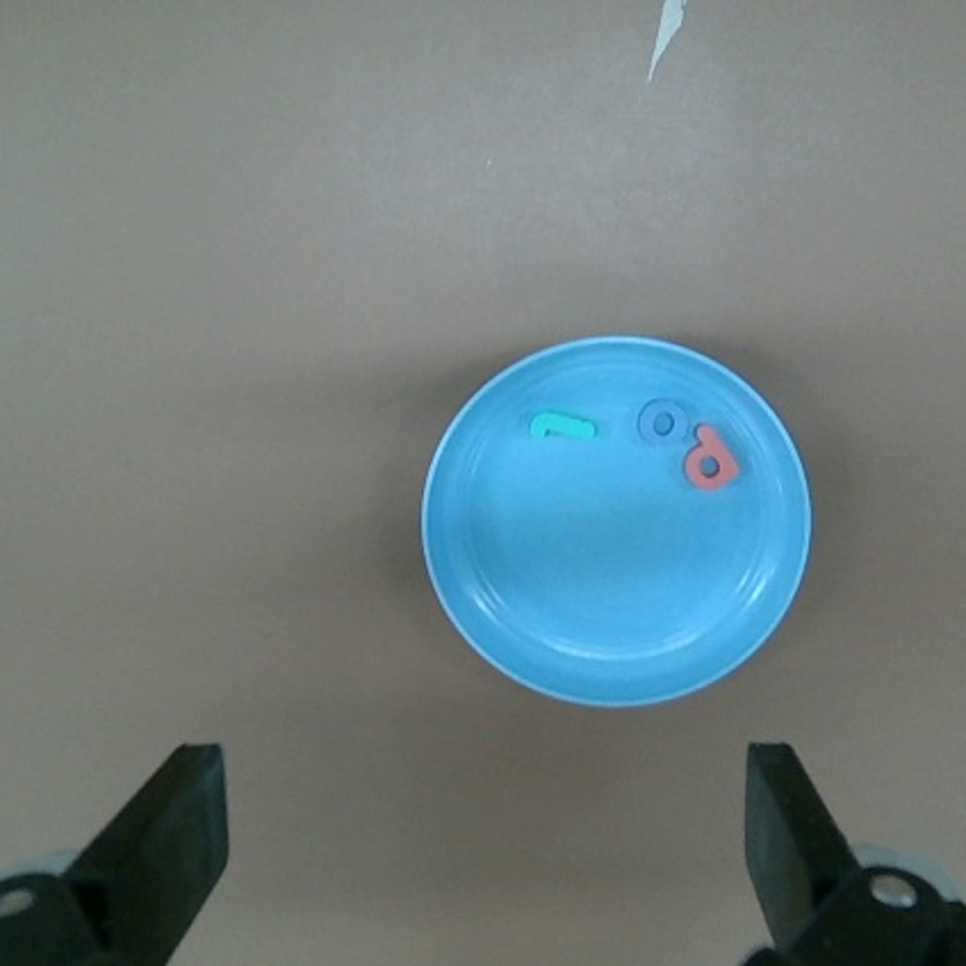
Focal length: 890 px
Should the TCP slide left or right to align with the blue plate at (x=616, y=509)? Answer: Right.
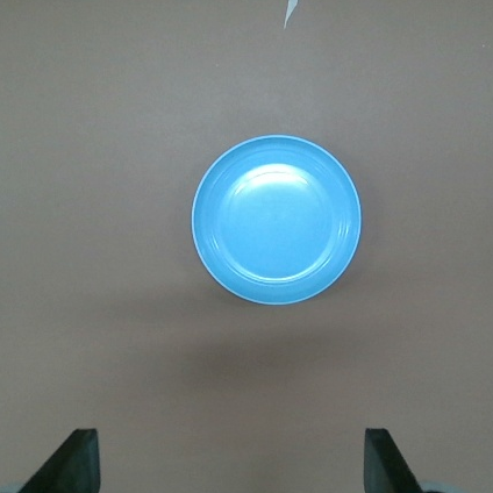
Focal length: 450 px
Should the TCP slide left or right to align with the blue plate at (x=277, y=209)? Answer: Right.
